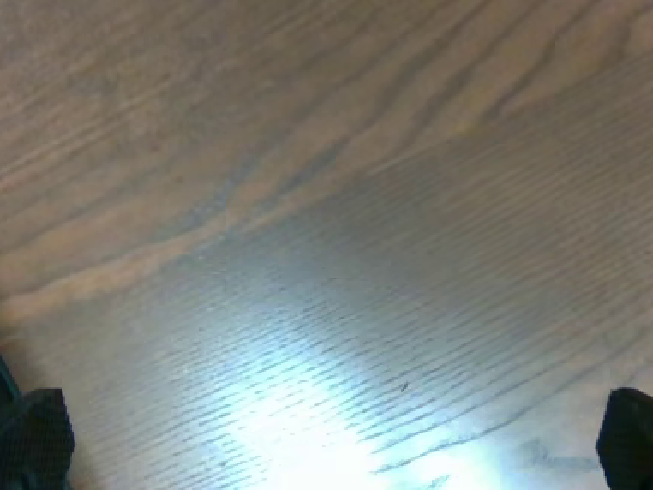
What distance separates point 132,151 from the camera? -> Looks like 297 millimetres.
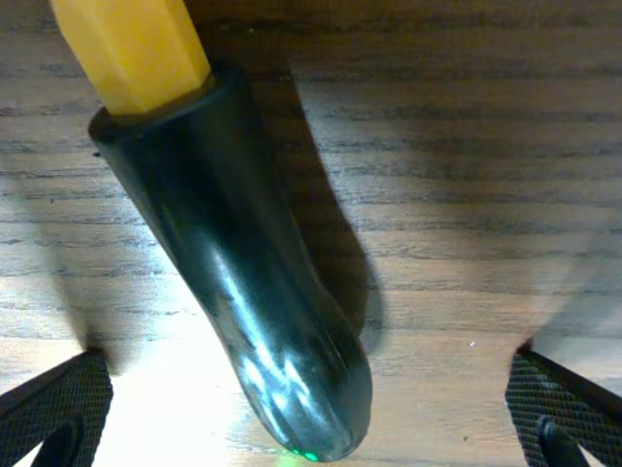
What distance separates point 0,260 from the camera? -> Looks like 76 millimetres.
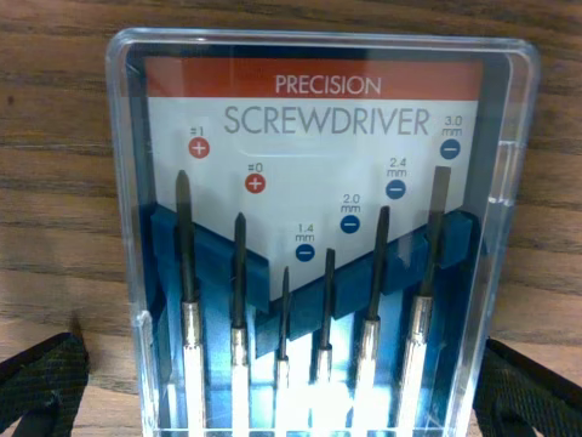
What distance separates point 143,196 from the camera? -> Looks like 80 millimetres.
